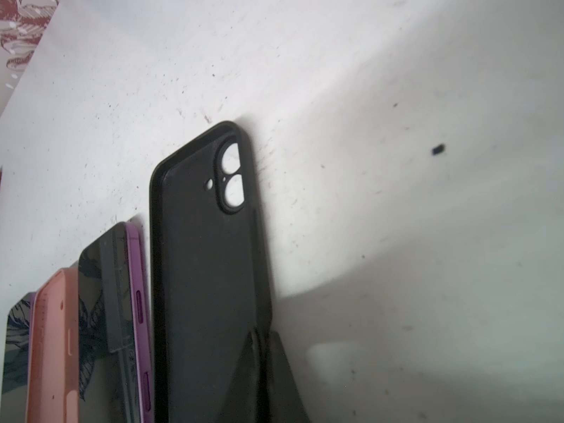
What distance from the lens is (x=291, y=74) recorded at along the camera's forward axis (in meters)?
0.118

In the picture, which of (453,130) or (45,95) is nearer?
(453,130)

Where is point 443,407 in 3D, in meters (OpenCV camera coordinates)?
(0.046, 0.053, 0.073)

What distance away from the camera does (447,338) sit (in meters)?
0.075

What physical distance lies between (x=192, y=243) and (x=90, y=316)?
108 millimetres

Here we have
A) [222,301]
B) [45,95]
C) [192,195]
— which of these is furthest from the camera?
[45,95]

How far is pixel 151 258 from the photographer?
13.9 cm

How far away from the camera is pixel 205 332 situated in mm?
115

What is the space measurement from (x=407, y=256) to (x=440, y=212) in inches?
0.65

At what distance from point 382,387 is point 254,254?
0.062m

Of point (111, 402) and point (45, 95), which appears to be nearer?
point (111, 402)

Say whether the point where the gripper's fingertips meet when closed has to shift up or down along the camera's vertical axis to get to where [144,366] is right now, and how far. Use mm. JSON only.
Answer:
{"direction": "down", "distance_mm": 34}

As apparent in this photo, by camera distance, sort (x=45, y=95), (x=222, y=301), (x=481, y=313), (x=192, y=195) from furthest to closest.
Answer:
(x=45, y=95)
(x=192, y=195)
(x=222, y=301)
(x=481, y=313)

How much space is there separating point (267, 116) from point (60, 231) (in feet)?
0.828

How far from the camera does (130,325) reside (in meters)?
0.137

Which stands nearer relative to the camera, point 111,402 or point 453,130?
point 453,130

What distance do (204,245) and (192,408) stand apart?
7.3 cm

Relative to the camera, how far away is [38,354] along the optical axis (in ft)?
0.634

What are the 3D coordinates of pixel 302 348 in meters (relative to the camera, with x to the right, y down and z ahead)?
(0.007, 0.050, 0.094)

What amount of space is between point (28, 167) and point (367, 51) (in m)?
0.469

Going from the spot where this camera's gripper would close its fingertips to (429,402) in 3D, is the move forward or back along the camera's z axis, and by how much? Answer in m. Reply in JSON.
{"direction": "back", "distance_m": 0.020}

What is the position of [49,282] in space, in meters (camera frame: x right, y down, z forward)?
(-0.213, 0.061, 0.200)

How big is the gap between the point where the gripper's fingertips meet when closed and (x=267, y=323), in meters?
0.007

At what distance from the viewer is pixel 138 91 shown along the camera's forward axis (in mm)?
193

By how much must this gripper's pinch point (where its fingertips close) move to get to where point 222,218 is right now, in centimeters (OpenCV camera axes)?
(-2.2, -4.6, 2.5)

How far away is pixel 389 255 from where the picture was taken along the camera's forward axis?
0.281 ft

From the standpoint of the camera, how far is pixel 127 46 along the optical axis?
21.9 centimetres
